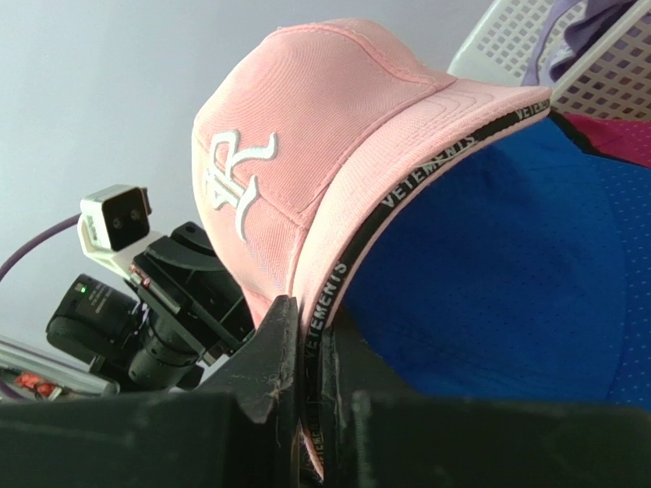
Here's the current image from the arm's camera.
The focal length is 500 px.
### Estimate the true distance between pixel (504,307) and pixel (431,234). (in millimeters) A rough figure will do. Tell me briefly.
Roughly 34 mm.

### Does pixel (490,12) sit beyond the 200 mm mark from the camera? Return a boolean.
true

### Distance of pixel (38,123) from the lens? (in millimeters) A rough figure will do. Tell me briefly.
Maybe 703 mm.

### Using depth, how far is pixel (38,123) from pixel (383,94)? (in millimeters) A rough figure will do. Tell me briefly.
About 728 mm.

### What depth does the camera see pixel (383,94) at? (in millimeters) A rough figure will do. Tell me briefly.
Somewhere near 124 mm.

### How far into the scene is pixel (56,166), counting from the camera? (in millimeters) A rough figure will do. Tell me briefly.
Approximately 726 mm.

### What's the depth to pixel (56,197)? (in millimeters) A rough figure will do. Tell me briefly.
Estimated at 744 mm.

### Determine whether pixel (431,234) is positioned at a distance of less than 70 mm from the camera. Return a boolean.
false

